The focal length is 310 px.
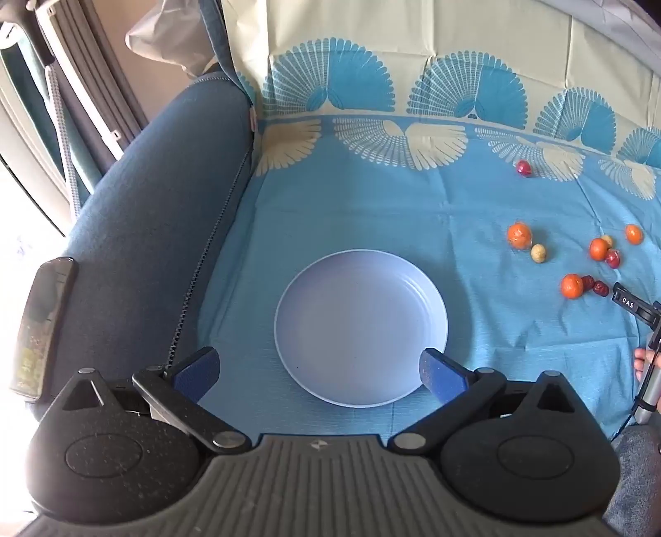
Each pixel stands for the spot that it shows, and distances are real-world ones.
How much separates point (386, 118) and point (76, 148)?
75.8 centimetres

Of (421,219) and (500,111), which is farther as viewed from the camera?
(500,111)

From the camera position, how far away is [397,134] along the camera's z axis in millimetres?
553

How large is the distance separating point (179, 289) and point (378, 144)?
436mm

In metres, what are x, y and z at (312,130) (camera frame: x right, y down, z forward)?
(-0.018, -0.297, 0.578)

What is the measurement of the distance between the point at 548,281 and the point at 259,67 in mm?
624

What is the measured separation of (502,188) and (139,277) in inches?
22.05

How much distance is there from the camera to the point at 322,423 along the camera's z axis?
1.003ft

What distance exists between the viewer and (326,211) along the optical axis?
471 mm

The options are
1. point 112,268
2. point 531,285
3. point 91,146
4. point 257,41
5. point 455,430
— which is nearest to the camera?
point 455,430

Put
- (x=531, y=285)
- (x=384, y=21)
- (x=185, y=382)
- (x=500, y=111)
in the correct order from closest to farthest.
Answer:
(x=185, y=382)
(x=531, y=285)
(x=384, y=21)
(x=500, y=111)

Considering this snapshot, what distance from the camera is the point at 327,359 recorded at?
34.0 cm

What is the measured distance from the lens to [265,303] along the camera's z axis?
38.7 cm

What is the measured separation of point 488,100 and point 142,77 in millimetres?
955

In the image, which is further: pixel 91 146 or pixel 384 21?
pixel 91 146

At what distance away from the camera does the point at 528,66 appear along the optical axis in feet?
1.341

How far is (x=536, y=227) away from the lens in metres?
0.403

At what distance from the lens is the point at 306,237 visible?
445mm

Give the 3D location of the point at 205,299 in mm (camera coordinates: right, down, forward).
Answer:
(-160, 32, 402)

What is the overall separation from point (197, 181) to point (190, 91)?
0.269 m

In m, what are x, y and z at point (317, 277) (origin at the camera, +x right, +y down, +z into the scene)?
(-0.006, 0.002, 0.389)

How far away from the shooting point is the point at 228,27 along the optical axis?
0.445 meters

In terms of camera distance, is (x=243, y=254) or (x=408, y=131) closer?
(x=243, y=254)
